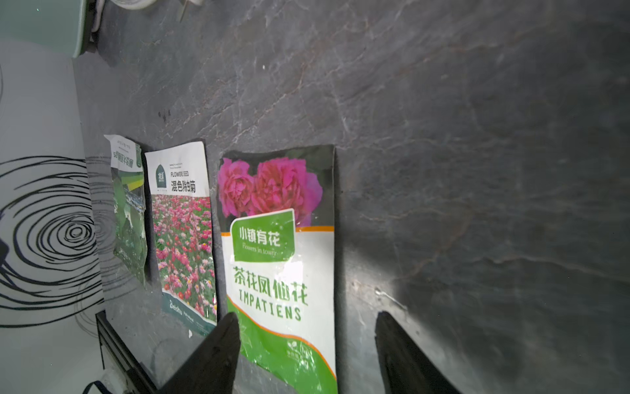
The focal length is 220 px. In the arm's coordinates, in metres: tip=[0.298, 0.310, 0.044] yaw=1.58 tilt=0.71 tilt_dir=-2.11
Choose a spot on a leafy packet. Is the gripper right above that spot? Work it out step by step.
Leafy packet: at (128, 171)
Going straight down, the gripper lands at: (344, 289)
Offset right in the image ≈ -0.296 m
Offset up in the image ≈ 0.057 m
Image right, in the arm's axes = (cos(yaw), sin(yaw)) = (cos(1.58), sin(1.58)) = (-0.009, 1.000)
Image up, in the arm's axes = (-sin(yaw), cos(yaw)) = (-1.000, -0.009)
Move = offset right * image right + offset up * image up = -0.296 * (-0.009, 1.000) + 0.057 * (-1.000, -0.009) = (-0.054, -0.297) m
New position = tip + move = (0.298, 0.310) + (-0.054, -0.297) = (0.244, 0.013) m
Distance to move = sqrt((-0.054)^2 + (-0.297)^2) = 0.302 m
Lined up (within 0.02 m)? 0.302 >= 0.02, so no
